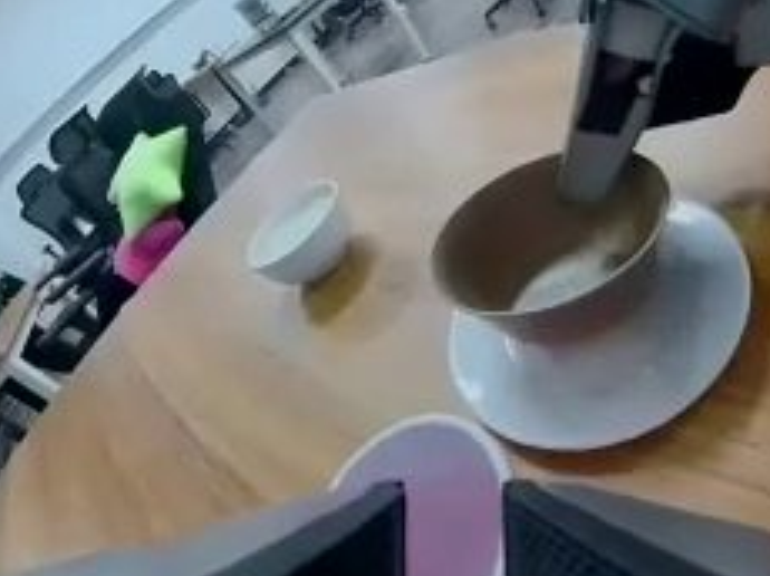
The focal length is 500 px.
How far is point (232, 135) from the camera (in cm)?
526.5
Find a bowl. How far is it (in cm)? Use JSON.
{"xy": [313, 246], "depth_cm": 39.4}
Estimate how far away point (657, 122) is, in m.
0.245
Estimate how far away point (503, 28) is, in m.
3.041
